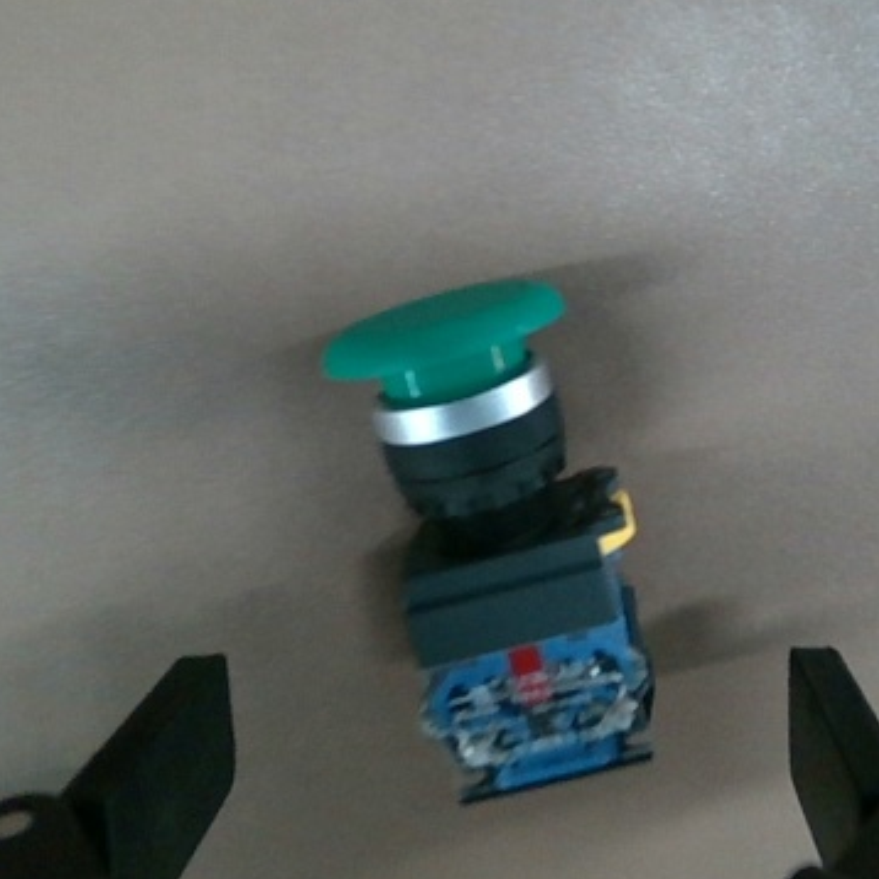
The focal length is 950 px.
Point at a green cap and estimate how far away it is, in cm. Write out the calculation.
Position in the image: (450, 344)
Endpoints: (331, 377), (561, 316)
Apparent span = sqrt((561 - 331)^2 + (377 - 316)^2) = 238 px
Physical span ≈ 3.8 cm
Depth = focal length * physical span / apparent span = 950 * 3.8 / 238 = 15.2 cm
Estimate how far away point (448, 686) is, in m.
0.154
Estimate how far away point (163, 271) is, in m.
0.172
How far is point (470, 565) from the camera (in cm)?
15.2
